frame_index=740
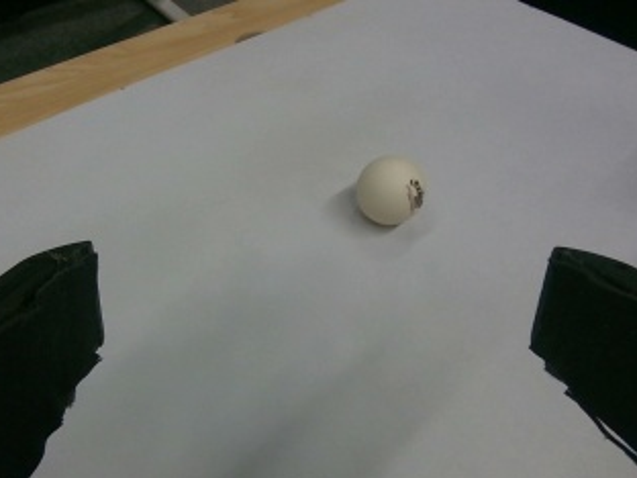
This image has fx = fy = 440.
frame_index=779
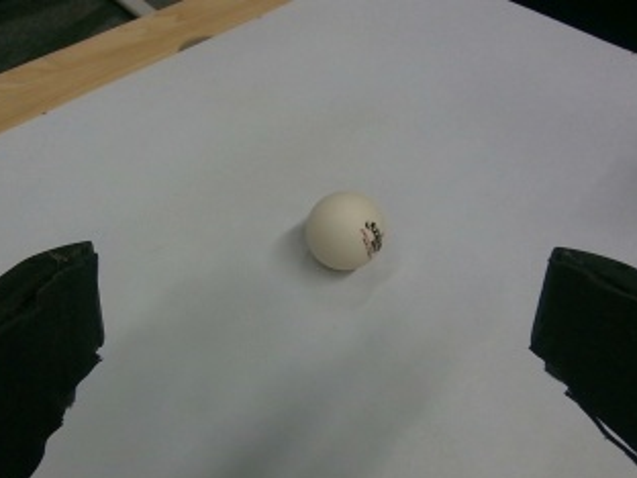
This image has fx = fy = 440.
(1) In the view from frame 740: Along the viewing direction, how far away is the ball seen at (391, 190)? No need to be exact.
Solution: approximately 25 cm
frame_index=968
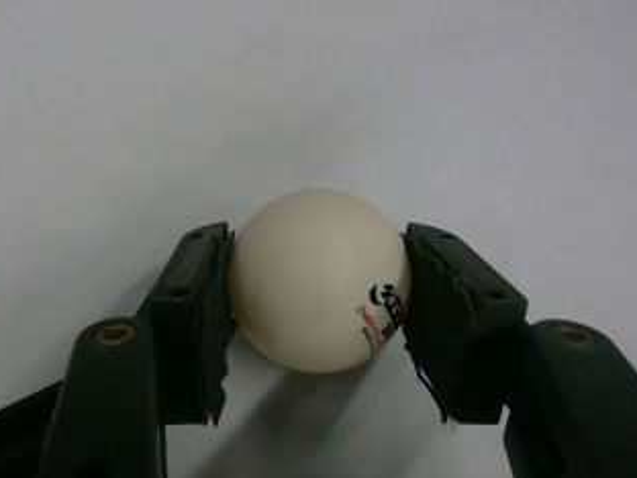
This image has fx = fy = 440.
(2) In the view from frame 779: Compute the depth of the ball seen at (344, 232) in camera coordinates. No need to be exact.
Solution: approximately 21 cm
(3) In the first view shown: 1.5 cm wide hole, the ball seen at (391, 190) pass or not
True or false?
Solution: false
